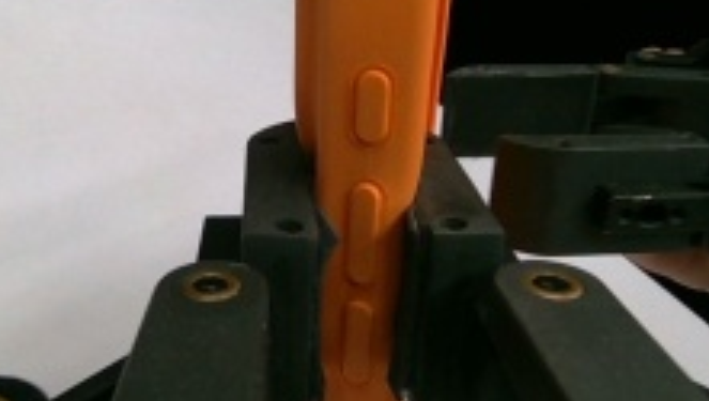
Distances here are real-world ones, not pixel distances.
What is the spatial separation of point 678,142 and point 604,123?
0.053 metres

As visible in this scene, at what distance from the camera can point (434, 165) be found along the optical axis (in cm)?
8.2

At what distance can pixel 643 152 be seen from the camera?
5.41 inches

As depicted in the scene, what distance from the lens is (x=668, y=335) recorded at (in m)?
0.472

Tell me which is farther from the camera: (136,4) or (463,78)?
(136,4)

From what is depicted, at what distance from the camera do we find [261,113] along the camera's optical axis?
0.416 meters

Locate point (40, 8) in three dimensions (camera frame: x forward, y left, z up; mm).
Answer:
(378, 179, 109)

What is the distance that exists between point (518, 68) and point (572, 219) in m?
0.056

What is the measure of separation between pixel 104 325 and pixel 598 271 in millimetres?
340

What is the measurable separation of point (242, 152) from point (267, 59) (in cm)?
10.8

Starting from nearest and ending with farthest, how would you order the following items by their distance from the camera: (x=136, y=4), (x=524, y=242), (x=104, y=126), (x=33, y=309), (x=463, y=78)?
(x=524, y=242)
(x=463, y=78)
(x=33, y=309)
(x=104, y=126)
(x=136, y=4)

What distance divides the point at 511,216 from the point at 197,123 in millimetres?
267

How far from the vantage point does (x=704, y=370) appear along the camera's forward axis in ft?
1.508

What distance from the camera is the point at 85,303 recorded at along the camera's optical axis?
0.263 meters

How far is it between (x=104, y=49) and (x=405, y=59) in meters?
0.355

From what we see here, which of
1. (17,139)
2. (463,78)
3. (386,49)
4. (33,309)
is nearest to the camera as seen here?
(386,49)

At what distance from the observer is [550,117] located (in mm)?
184

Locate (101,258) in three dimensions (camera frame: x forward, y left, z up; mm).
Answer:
(282, 105, -24)

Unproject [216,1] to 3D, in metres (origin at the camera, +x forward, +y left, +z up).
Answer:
(0.486, 0.099, 0.142)

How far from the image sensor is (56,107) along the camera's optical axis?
33.0 centimetres

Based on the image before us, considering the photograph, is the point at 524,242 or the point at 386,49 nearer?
the point at 386,49

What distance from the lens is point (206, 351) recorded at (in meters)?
0.067
